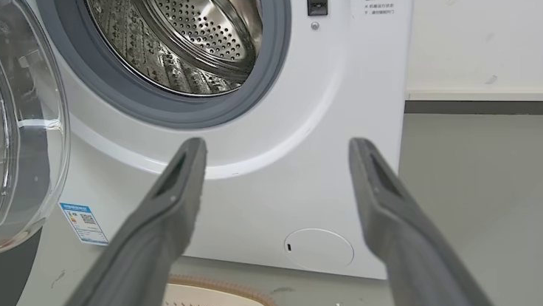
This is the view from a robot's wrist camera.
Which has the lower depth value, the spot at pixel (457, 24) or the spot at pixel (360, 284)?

The spot at pixel (360, 284).

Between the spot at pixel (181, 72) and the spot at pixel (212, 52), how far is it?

Roughly 10.3 centimetres.

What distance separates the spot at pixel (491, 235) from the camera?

Roughly 70.7 centimetres.

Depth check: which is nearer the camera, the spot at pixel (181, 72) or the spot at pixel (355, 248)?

The spot at pixel (355, 248).

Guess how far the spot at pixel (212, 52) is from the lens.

Roughly 83.2 centimetres.

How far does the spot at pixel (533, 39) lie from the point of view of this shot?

Roughly 87.6 centimetres.

